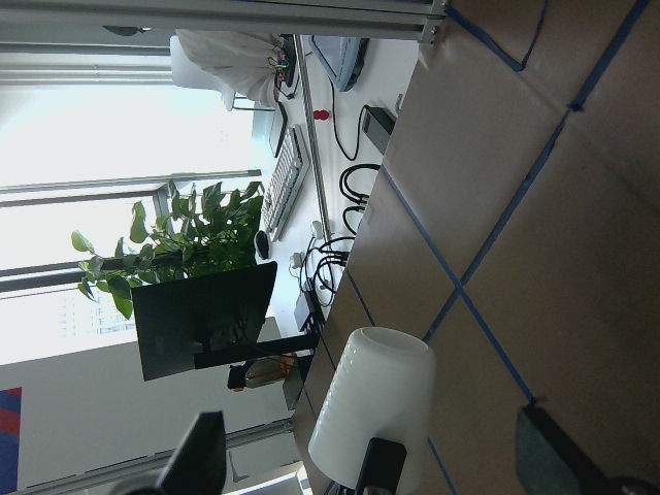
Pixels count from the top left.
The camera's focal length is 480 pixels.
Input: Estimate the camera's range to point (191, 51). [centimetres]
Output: 154.2 centimetres
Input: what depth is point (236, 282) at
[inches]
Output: 42.7 inches
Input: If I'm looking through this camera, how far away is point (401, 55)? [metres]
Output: 0.770 metres
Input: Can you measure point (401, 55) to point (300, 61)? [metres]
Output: 0.326 metres
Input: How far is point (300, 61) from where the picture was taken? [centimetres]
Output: 102.7 centimetres
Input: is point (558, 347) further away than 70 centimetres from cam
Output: no
